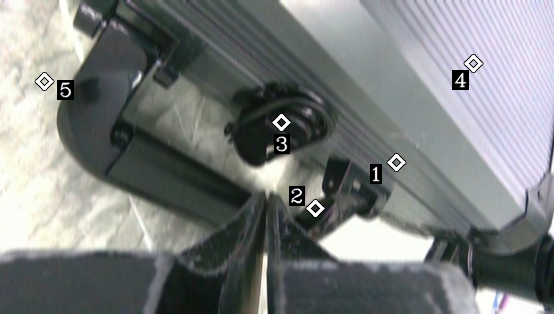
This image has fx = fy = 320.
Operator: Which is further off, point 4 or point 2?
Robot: Point 2, it's more distant.
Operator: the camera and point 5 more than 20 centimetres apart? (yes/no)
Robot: no
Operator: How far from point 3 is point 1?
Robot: Straight line: 5.5 centimetres.
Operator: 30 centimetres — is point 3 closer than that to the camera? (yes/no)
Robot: yes
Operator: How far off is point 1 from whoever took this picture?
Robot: That's 13.8 centimetres.
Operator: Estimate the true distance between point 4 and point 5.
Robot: It's about 17.2 centimetres.
